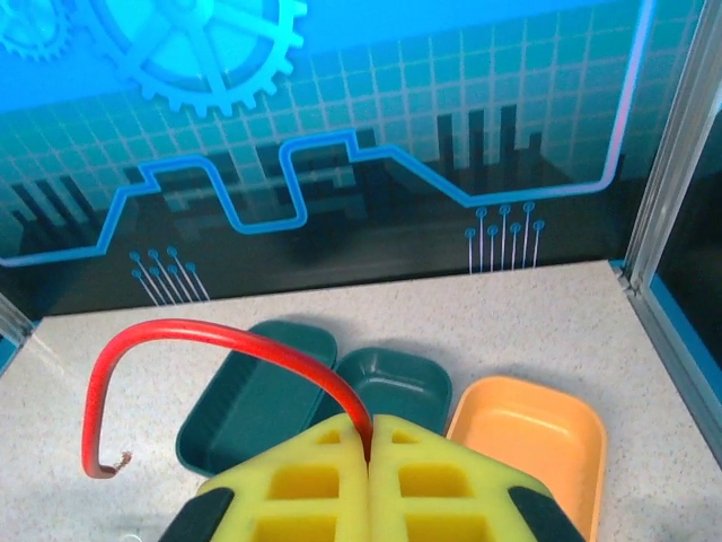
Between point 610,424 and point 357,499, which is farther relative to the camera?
point 610,424

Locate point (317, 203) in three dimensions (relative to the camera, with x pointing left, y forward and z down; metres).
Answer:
(0.072, 0.705, -0.114)

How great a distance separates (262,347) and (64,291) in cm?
96.7

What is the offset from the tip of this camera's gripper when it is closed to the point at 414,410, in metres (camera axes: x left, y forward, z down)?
(-0.071, 0.518, 0.152)

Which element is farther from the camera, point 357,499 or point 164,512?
point 164,512

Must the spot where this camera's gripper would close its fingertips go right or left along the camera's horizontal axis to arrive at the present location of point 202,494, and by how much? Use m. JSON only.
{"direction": "left", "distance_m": 0.024}

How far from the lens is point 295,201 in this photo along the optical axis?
0.703 meters

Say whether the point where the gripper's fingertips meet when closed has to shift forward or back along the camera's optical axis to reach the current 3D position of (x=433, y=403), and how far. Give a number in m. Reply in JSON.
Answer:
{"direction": "forward", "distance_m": 0.519}

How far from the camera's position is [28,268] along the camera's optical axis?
820 mm

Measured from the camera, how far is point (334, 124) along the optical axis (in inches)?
24.24

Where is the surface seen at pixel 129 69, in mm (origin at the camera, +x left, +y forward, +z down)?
(306, 573, -270)

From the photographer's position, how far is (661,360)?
606 millimetres

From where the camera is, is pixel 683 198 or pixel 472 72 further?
pixel 683 198

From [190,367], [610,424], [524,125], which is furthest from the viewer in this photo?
[190,367]

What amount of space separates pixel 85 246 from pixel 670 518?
935 millimetres

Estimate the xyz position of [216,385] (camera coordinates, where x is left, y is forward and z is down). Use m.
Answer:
(0.211, 0.635, 0.158)

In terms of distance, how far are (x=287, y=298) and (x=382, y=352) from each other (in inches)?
10.69

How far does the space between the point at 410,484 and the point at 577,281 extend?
0.745 metres

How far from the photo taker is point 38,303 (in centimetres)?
88.5

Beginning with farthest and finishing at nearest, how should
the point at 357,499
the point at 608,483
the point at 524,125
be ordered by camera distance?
the point at 524,125 > the point at 608,483 > the point at 357,499

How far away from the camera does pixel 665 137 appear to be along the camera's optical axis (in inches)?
23.66

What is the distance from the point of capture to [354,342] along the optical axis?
0.720 meters

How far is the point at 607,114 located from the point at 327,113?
0.377 metres

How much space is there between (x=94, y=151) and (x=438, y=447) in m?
0.743

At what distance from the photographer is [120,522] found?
1.887ft

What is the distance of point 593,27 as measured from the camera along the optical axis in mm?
519

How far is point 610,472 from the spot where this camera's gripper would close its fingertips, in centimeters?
54.8
